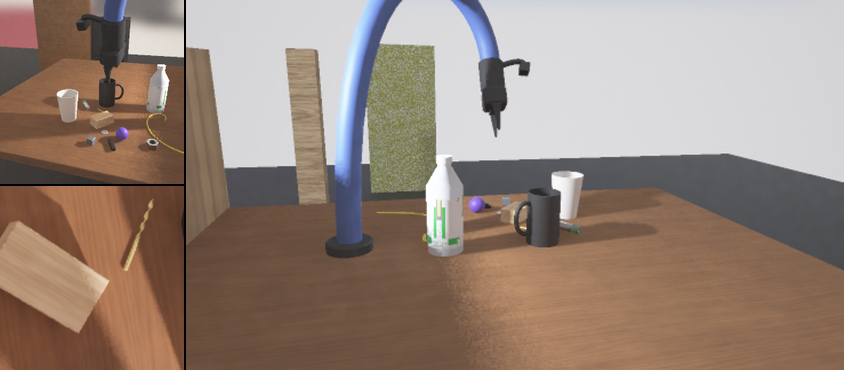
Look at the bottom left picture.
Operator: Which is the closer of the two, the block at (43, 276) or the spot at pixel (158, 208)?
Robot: the block at (43, 276)
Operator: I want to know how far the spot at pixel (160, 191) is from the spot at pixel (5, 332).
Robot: 6.5 inches
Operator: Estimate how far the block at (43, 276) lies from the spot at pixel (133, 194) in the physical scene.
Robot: 4.2 inches
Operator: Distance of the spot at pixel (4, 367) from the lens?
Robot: 13.6 inches
